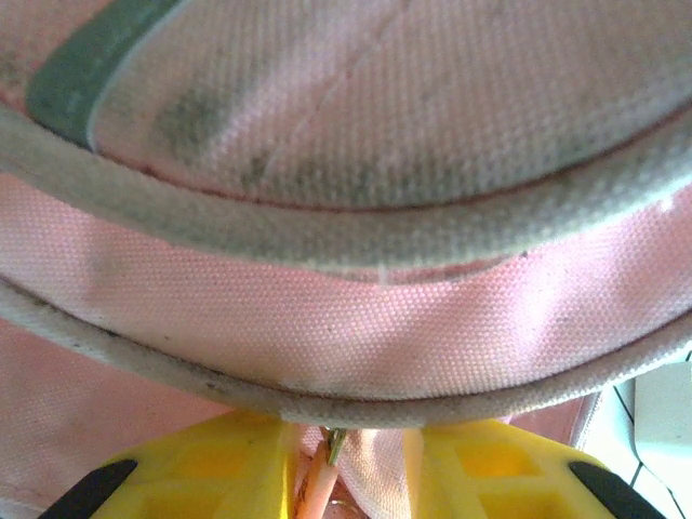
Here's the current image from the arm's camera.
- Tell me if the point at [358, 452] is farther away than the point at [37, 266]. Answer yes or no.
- Yes.
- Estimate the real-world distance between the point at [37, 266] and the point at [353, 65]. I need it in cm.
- 5.8 centimetres.
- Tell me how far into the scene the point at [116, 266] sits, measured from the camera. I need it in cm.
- 6.8 centimetres.
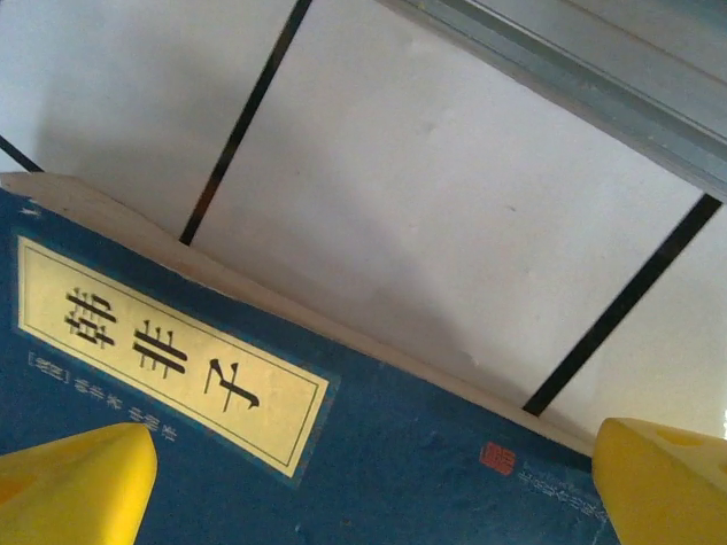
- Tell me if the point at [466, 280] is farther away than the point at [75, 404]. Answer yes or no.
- No.
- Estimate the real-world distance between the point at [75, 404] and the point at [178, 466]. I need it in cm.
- 3.7 centimetres.
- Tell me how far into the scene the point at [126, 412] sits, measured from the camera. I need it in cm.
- 12.6 centimetres.
